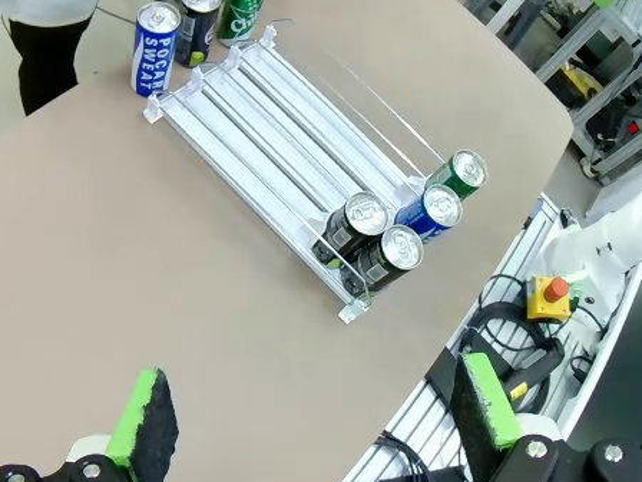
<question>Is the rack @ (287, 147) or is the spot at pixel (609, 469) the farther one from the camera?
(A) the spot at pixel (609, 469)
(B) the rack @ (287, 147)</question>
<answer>(B)</answer>
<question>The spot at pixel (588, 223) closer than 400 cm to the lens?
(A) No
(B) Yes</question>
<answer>(B)</answer>
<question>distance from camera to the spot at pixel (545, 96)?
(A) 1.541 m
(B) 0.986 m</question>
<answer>(B)</answer>
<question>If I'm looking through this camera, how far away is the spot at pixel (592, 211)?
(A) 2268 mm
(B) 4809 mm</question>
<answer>(A)</answer>
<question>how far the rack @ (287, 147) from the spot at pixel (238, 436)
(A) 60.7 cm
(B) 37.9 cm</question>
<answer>(B)</answer>
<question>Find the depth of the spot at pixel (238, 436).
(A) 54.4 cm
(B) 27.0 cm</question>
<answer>(A)</answer>
